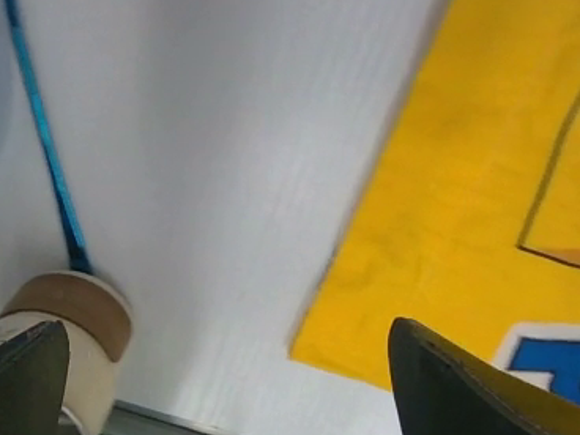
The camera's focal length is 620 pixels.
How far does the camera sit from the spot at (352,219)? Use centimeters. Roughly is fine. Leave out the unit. 28
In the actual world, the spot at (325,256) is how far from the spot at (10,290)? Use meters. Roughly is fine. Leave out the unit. 0.17
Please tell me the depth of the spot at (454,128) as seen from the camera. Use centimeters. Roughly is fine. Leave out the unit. 26
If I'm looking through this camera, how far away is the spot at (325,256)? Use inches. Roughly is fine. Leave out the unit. 12
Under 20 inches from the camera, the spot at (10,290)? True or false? true
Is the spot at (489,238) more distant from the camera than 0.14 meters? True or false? true
